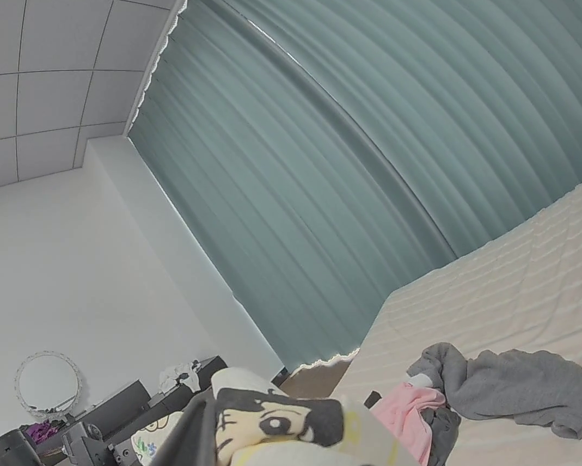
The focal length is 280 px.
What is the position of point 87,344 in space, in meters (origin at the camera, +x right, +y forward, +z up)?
(-1.509, 1.670, -0.865)

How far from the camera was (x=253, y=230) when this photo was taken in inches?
83.77

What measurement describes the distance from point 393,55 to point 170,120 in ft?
5.879

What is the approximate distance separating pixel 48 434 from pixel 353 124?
8.485ft

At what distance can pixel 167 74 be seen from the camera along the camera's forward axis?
6.771 feet

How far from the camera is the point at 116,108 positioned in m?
2.204

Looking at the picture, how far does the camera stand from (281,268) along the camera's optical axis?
6.901ft

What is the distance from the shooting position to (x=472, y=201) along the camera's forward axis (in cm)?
137.1

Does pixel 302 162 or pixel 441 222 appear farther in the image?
pixel 302 162

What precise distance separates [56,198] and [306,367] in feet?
9.151

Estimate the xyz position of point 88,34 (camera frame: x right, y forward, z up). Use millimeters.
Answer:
(-1328, 1409, 1461)

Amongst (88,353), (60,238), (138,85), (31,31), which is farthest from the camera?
(138,85)

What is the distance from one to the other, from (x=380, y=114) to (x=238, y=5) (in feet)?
3.896

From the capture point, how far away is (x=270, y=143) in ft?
6.026

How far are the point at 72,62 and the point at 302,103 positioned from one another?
171.2cm

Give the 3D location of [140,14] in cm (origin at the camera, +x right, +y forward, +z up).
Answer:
(-101.5, 159.6, 167.3)

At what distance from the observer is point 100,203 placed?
2.340m

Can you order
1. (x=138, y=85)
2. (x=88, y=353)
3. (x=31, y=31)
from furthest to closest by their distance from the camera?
1. (x=138, y=85)
2. (x=88, y=353)
3. (x=31, y=31)

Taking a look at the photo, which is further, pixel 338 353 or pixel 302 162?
pixel 338 353

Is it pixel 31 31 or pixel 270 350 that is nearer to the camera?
pixel 31 31

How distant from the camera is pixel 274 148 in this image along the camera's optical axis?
1831 millimetres

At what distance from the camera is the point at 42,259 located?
1723 millimetres

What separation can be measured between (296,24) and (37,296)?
2.648 m
